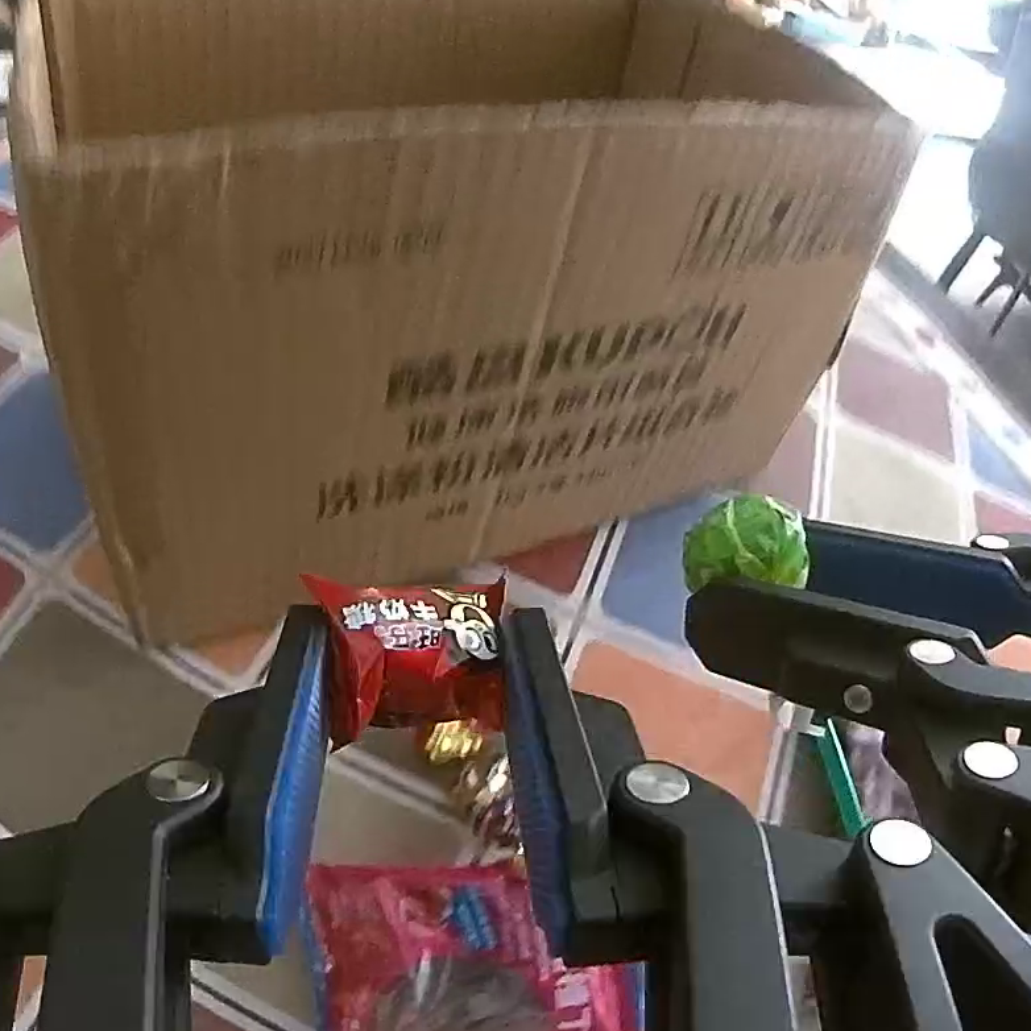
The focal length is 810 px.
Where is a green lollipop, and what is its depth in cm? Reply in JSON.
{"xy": [745, 541], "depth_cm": 13.7}
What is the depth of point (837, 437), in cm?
31.5
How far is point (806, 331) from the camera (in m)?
0.225
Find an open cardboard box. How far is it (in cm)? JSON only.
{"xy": [425, 294], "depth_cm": 15.7}
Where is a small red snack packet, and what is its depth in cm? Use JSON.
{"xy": [406, 651], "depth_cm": 11.6}
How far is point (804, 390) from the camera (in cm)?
25.1
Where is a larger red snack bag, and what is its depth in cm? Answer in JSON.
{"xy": [463, 967], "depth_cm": 15.6}
